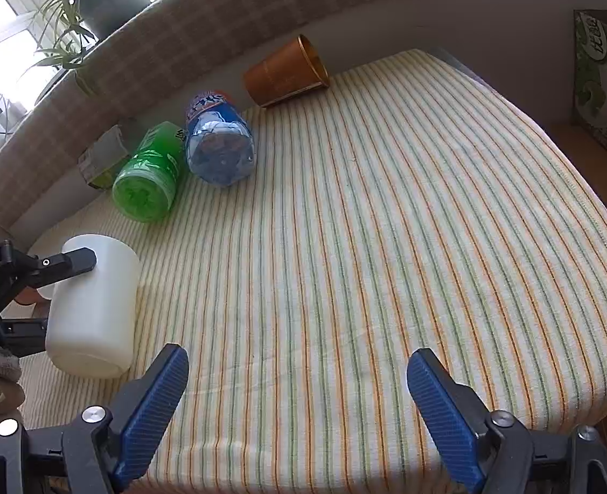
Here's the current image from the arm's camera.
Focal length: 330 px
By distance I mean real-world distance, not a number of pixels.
### From point (279, 345), how far is point (35, 386)? A rough figure will do.
Estimated: 31 cm.

### From point (335, 54), how far is point (220, 249)? A rough figure will do.
Estimated: 34 cm.

### From point (471, 363), how far is point (23, 243)? A rough figure will do.
Estimated: 87 cm.

### Order point (471, 363) and point (35, 386) by distance to the camera: which is closest?
Pretty sure it's point (471, 363).

### Let me know the depth of point (358, 425). A rough figure will do.
Looks like 15 cm.

